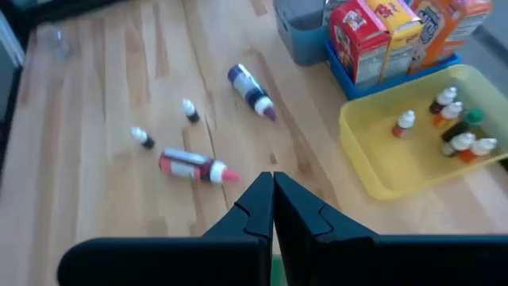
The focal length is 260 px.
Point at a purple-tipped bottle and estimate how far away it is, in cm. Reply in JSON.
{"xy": [252, 92], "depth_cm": 39.8}
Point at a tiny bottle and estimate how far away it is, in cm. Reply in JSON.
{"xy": [405, 123], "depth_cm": 33.9}
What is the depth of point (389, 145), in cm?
36.2
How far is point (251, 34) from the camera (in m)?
0.499
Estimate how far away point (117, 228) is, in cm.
36.5
